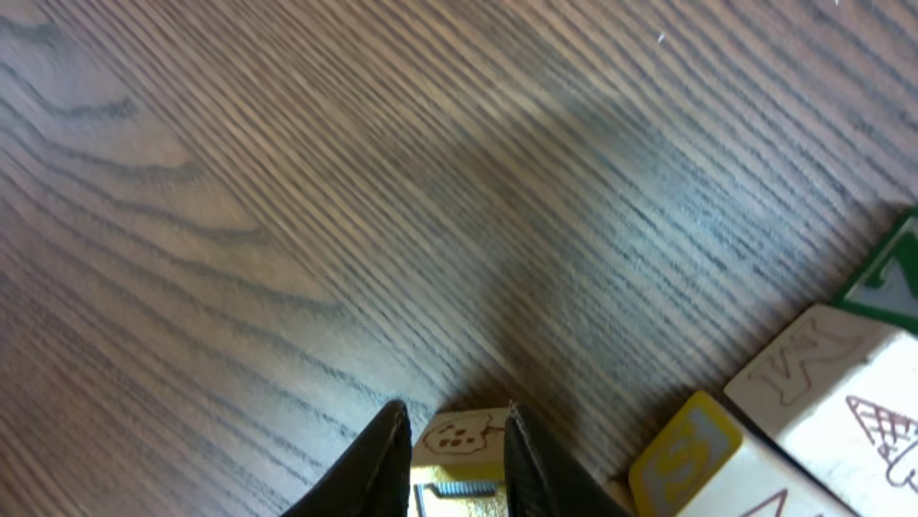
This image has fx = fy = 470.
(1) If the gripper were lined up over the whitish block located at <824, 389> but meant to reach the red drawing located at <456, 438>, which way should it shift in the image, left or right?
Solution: left
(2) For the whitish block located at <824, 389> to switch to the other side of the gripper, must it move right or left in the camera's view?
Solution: left
